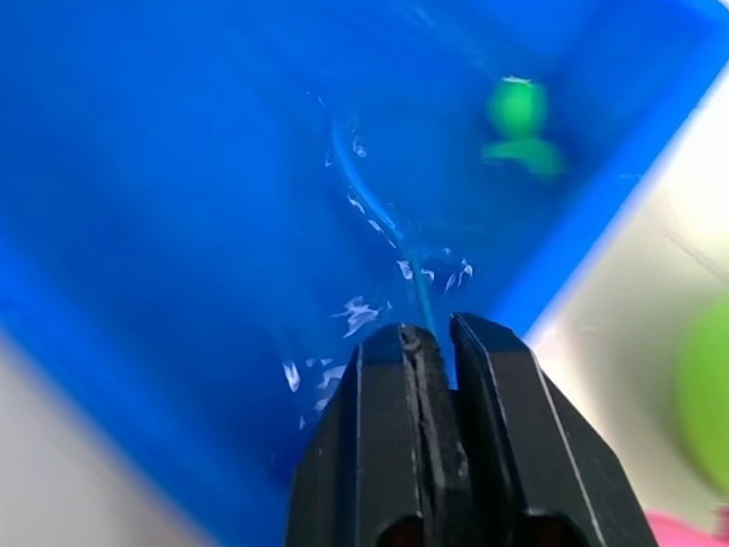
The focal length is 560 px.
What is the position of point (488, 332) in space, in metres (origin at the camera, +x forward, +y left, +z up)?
(0.077, -0.018, -0.008)

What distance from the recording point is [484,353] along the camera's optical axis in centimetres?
7.2

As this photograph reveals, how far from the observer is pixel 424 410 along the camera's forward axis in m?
0.066

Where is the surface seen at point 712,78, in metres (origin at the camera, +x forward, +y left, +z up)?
(0.165, -0.107, 0.060)

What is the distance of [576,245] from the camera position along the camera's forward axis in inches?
5.05

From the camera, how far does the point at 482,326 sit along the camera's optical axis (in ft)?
0.261

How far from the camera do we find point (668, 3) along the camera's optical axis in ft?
0.560

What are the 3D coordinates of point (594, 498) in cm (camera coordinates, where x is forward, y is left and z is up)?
(5.5, -2.4, -2.3)

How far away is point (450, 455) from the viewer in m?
0.060

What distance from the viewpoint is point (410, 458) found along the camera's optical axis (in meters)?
0.057

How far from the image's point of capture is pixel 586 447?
0.060 m

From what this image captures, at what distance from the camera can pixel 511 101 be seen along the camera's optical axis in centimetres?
19.3
